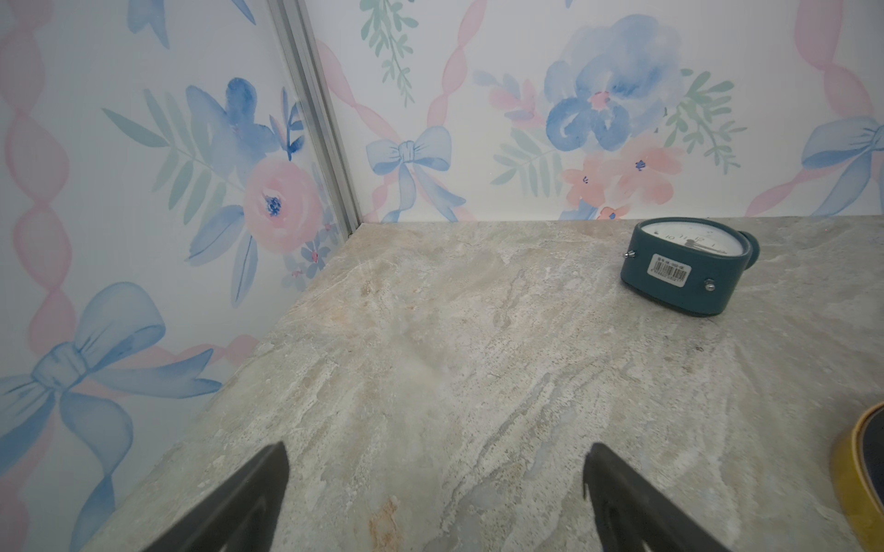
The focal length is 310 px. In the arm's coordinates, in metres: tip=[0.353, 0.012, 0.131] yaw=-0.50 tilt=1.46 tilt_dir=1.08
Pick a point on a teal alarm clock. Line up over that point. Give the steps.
Teal alarm clock: at (689, 265)
Where the gripper would land: below the picture
Offset right in the picture ~ 0.210 m
Offset up in the picture ~ 0.172 m
Picture right, in the arm's axes = (cos(yaw), sin(yaw)) = (cos(-0.50), sin(-0.50)) = (0.878, -0.479)
Picture up, in the arm's axes = (-sin(yaw), cos(yaw)) = (0.479, 0.878)
Move = offset right * picture right + offset up * picture up = 0.210 * (0.878, -0.479) + 0.172 * (0.479, 0.878) = (0.267, 0.050) m
New position = tip + move = (0.353, 0.012) + (0.267, 0.050) = (0.620, 0.062) m
Length of the move = sqrt(0.267**2 + 0.050**2) = 0.272 m
Lined up before moving (within 0.02 m)? 0.272 >= 0.02, so no
